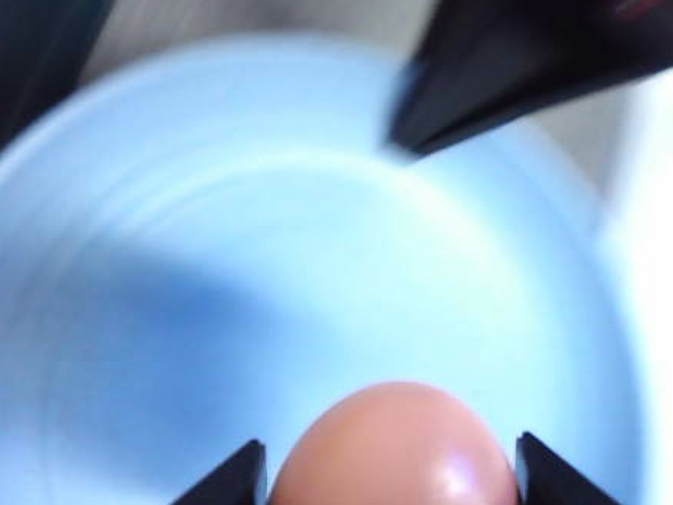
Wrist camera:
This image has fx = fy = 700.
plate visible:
Yes.
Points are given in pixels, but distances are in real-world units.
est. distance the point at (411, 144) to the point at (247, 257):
2.8 inches.
